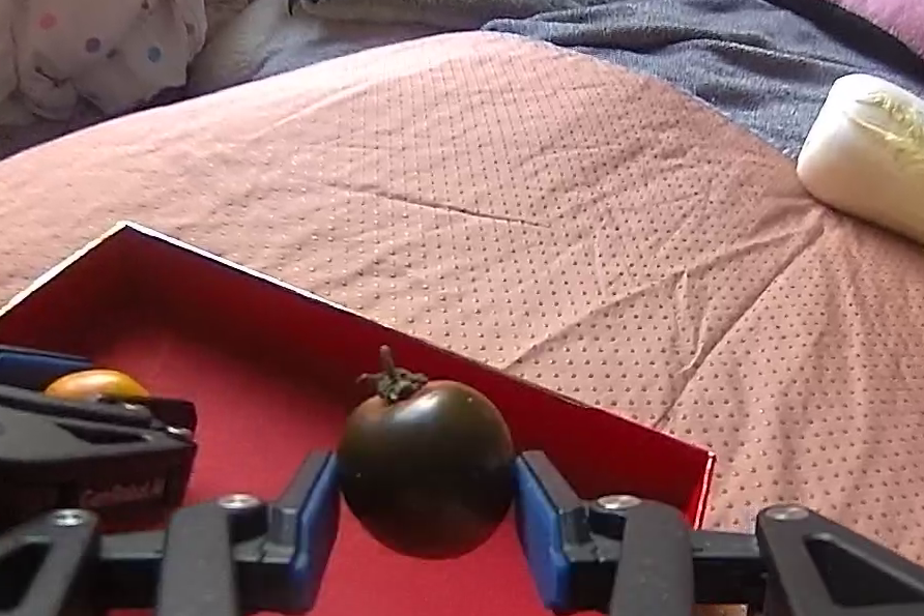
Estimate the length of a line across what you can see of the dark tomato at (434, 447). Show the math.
Physical size ≈ 3.2 cm
Edge pixels: (388, 548), (464, 385)
Apparent size = sqrt((464 - 388)^2 + (548 - 385)^2) = 180 px
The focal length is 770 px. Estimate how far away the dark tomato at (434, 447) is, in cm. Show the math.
Distance = focal length * physical size / apparent size = 770 * 3.2 / 180 = 13.7 cm
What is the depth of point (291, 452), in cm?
25.8
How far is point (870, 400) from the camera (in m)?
0.291
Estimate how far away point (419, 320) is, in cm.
31.8
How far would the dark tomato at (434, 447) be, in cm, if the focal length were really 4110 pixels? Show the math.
Distance = focal length * physical size / apparent size = 4110 * 3.2 / 180 = 73.1 cm
